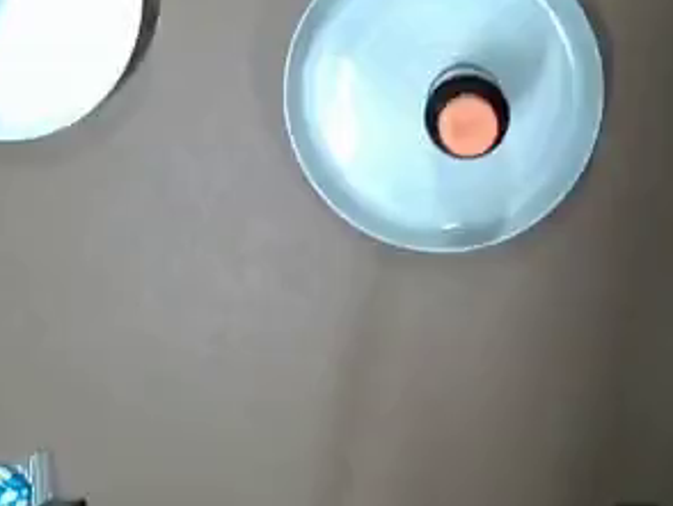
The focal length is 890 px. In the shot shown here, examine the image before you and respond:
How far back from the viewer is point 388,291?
0.565 metres

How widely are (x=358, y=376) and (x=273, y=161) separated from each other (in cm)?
15.1

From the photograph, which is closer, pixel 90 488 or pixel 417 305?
pixel 417 305

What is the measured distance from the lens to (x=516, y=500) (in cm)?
59.6

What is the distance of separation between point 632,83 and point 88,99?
1.056 feet

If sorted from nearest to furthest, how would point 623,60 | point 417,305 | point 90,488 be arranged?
point 623,60 → point 417,305 → point 90,488

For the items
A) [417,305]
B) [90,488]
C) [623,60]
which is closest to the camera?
[623,60]

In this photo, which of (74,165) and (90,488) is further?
(90,488)

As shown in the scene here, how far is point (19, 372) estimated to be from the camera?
616 millimetres

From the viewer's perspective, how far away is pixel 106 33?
52.8 cm

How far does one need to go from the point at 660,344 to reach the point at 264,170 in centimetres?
27.2

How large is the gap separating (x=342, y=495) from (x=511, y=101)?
290 millimetres

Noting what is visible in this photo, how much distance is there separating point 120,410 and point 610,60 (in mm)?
391

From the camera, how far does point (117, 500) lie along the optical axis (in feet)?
2.087

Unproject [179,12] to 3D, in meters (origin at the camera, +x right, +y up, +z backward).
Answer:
(-0.092, 0.143, -0.531)

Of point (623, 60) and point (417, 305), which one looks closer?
point (623, 60)

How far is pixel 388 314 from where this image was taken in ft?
1.868

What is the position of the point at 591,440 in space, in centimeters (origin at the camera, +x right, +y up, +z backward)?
(16.9, -12.3, -57.6)

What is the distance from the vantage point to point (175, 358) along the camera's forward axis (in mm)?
598

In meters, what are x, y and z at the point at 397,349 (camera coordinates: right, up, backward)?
(0.040, -0.062, -0.575)

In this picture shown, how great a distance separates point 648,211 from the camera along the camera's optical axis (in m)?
0.528

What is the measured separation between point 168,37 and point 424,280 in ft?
0.705

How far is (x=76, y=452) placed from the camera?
62.9 cm
